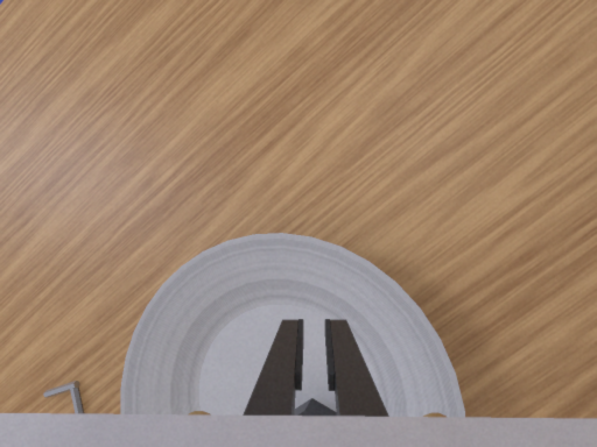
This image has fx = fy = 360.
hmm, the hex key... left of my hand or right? Left.
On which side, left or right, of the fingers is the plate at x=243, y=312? Left.
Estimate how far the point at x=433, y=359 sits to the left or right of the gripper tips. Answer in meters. Right 0.056 m.
